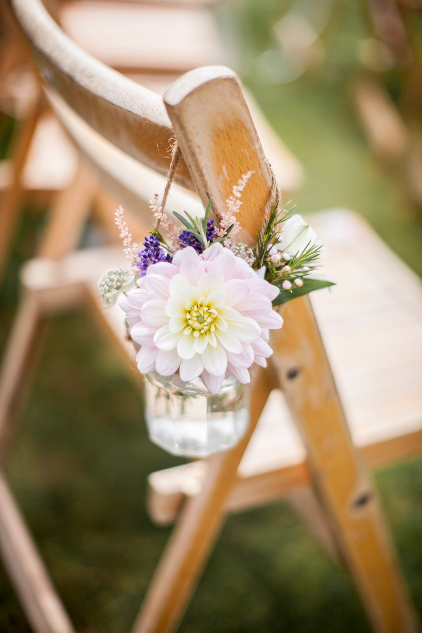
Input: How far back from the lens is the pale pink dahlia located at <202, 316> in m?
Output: 0.373
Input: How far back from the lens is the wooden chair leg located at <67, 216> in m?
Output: 0.923
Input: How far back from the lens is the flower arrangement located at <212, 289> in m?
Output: 0.372
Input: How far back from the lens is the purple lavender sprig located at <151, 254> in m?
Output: 0.391
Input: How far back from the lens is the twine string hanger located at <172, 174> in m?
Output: 0.392
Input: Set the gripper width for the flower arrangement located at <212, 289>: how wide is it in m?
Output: 0.118
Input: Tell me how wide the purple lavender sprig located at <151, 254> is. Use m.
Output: 0.020
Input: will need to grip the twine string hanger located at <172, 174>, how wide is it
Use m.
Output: 0.069
